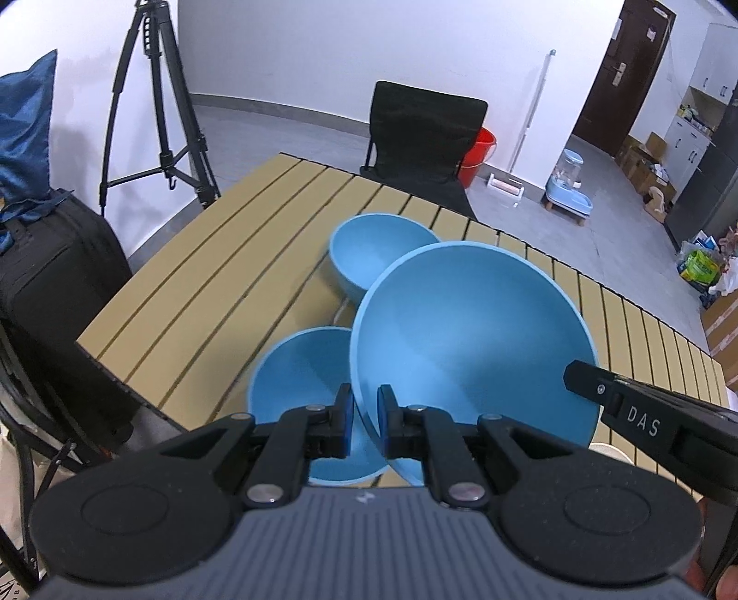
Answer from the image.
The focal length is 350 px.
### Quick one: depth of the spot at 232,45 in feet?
5.2 feet

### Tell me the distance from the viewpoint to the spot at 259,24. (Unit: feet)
4.8 feet

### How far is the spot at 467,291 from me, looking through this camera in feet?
0.7 feet

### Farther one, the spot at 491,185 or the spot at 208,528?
the spot at 491,185

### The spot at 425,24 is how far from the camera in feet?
4.1 feet

